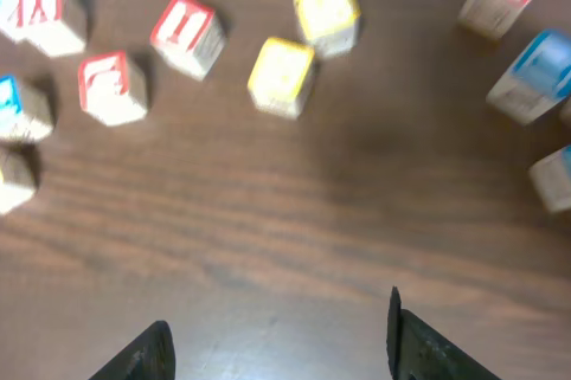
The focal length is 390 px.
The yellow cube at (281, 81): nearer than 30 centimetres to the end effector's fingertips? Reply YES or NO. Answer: YES.
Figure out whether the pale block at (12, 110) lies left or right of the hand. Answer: Left for the pale block at (12, 110).
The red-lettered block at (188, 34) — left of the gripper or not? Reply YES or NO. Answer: YES.
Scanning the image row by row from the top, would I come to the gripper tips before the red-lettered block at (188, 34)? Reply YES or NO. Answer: NO.
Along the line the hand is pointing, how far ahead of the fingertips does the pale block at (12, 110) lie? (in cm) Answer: About 17.2 centimetres along the axis.
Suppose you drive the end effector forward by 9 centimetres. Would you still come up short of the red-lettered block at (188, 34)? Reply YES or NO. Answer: YES.
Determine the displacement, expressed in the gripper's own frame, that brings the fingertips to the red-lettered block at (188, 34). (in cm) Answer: Move 5.2 centimetres left, 7.2 centimetres up and 18.3 centimetres forward.
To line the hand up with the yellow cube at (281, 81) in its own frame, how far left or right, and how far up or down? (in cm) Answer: In gripper coordinates, pointing the fingers straight at the yellow cube at (281, 81) calls for a shift of 0.4 centimetres right and 4.8 centimetres up.
